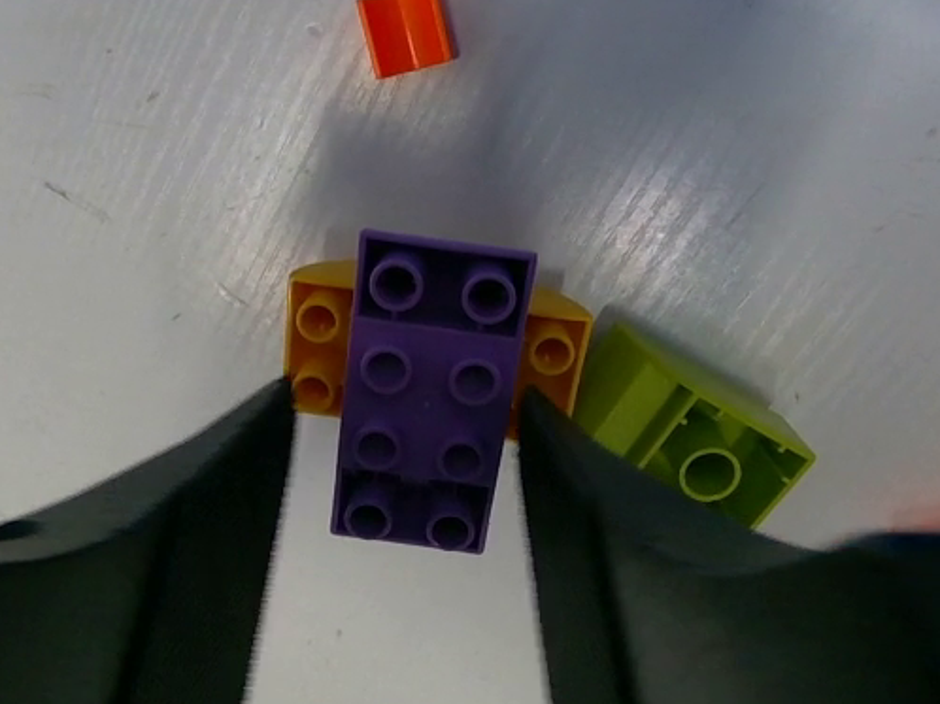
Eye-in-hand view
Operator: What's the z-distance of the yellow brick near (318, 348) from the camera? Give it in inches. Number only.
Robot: 6.2
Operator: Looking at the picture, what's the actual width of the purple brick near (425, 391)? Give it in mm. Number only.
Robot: 31
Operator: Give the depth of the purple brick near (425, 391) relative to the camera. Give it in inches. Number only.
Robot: 5.4
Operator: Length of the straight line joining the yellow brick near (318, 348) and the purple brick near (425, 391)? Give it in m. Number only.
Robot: 0.032
